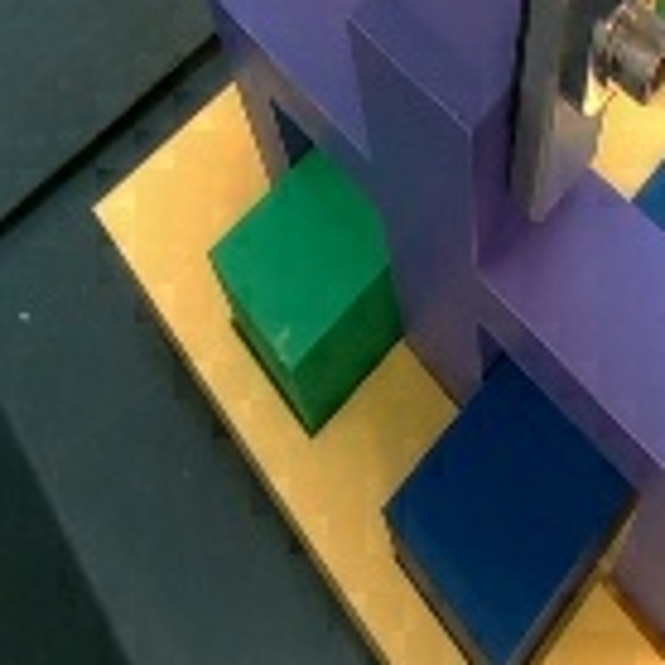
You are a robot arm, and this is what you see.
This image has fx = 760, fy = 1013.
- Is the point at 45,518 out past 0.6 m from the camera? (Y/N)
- N
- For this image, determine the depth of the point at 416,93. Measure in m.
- 0.126 m
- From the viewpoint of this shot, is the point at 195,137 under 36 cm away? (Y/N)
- Y
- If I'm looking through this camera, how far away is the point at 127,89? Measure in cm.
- 33.3 cm
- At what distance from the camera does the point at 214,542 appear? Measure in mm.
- 261 mm
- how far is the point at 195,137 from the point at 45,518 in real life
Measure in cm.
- 10.9 cm
